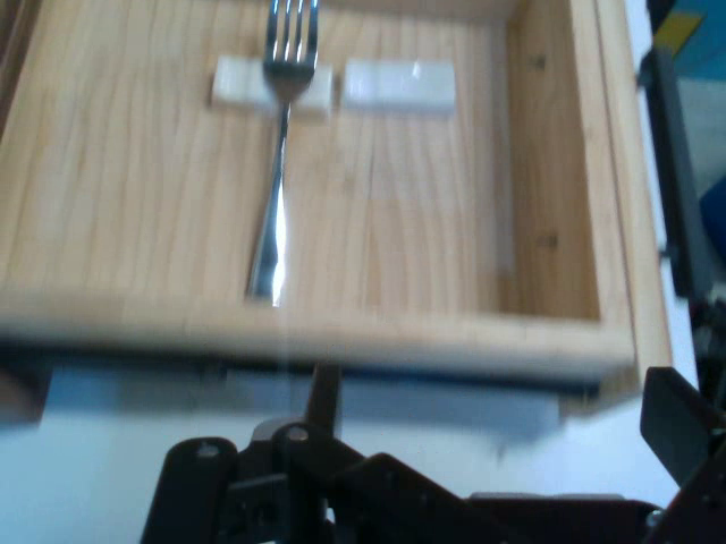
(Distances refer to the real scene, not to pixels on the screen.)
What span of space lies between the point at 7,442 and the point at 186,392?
9.6 centimetres

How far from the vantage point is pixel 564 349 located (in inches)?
12.28

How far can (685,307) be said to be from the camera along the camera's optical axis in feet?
1.47

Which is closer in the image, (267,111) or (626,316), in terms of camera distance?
(626,316)

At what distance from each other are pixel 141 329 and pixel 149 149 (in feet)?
0.55

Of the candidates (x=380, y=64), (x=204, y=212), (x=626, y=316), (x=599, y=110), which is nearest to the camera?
(x=626, y=316)

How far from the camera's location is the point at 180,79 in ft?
1.47

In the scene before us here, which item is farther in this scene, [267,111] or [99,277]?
[267,111]

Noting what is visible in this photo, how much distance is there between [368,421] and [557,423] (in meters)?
0.11

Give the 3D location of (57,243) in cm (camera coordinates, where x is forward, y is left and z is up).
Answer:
(39.6, 17.5, 1.6)

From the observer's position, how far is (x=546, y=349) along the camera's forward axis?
0.31 m

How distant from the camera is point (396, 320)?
301mm

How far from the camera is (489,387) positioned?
13.70 inches

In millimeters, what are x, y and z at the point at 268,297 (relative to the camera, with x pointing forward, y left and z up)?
(395, 55, -15)

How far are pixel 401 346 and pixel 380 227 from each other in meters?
0.14

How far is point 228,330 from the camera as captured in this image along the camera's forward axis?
0.30 metres

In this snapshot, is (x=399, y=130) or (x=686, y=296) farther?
(x=399, y=130)

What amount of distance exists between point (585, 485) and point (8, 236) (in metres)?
0.36

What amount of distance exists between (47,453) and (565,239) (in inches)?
11.93

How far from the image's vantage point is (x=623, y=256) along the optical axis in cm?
33.7

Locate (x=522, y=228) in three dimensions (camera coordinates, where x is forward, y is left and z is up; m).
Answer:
(0.427, -0.099, 0.027)

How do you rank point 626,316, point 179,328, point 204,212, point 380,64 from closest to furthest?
point 179,328 < point 626,316 < point 204,212 < point 380,64

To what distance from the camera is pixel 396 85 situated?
17.59 inches
